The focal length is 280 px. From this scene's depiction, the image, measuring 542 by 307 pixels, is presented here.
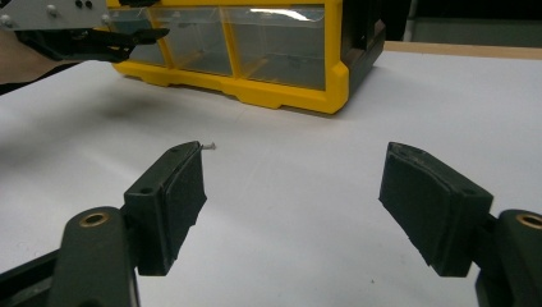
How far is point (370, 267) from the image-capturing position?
0.163 meters

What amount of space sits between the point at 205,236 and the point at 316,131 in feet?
0.475

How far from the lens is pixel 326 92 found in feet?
0.878

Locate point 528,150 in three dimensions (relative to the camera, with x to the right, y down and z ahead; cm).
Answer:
(20.3, -0.2, 21.8)

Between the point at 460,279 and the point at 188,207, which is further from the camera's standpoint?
the point at 460,279

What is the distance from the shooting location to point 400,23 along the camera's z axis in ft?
4.074

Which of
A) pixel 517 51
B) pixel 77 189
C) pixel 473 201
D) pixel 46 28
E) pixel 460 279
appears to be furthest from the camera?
pixel 517 51

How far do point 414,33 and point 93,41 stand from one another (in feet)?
4.469

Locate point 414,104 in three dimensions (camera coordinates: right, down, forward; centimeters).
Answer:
(15.0, -5.1, 28.7)

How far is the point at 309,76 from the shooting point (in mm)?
281

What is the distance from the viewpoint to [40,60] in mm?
251

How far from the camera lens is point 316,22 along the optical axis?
0.231m

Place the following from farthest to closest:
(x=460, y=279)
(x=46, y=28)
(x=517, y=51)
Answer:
1. (x=517, y=51)
2. (x=46, y=28)
3. (x=460, y=279)

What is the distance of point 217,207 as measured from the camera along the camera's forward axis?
215 mm

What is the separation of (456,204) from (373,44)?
283 millimetres

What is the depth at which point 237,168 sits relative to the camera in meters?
0.248

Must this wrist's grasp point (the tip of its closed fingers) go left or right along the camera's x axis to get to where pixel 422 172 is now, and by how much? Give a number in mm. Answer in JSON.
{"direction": "right", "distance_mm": 36}

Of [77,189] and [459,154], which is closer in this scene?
[459,154]

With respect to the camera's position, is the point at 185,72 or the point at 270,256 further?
the point at 185,72

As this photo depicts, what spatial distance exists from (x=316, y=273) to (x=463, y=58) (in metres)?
0.344

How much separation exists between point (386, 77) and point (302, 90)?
0.123 metres

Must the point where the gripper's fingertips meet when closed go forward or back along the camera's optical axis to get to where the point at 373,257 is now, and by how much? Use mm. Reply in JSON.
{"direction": "forward", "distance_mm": 55}

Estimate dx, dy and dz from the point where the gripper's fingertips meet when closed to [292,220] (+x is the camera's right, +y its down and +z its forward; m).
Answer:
(0.006, 0.041, 0.084)

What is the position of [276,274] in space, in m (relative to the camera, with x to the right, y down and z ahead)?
(0.004, 0.073, 0.168)

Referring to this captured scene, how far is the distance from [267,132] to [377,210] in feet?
0.440

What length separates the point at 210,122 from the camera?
1.029 ft

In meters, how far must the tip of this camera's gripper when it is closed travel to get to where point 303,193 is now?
0.106
